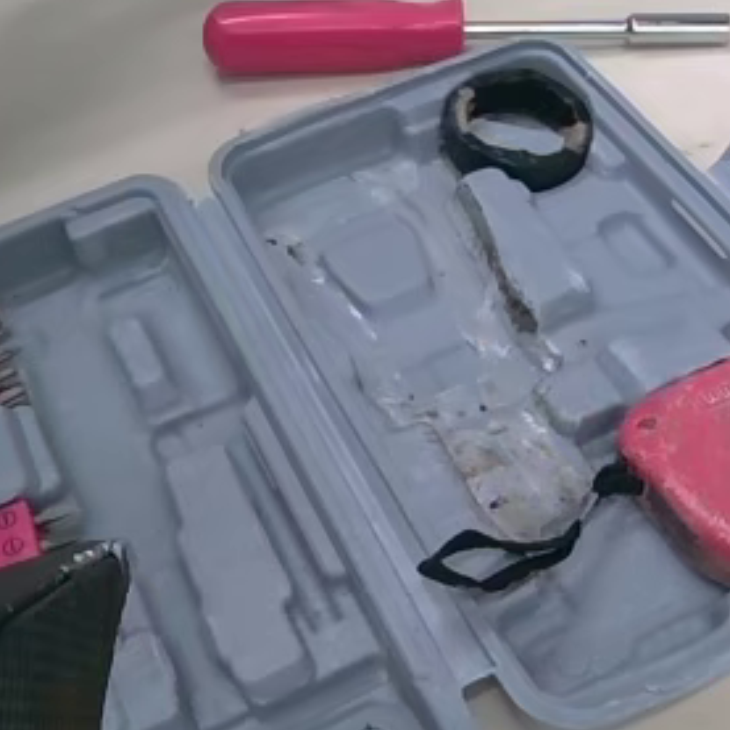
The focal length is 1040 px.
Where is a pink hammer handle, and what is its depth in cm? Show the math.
Location: (338, 32)
Endpoints: (204, 39), (462, 32)
Size in the image = √((462 − 204)² + (39 − 32)²) = 258 px
Physical size ≈ 8.6 cm
Depth = focal length × physical size ÷ size in the image = 1040 × 8.6 ÷ 258 = 34.7 cm
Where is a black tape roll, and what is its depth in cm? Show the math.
Location: (520, 90)
Endpoints: (447, 108), (589, 145)
Size in the image = √((589 − 447)² + (145 − 108)²) = 147 px
Physical size ≈ 4.4 cm
Depth = focal length × physical size ÷ size in the image = 1040 × 4.4 ÷ 147 = 31.1 cm
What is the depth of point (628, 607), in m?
0.231
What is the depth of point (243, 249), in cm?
29.6
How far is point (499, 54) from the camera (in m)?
0.326
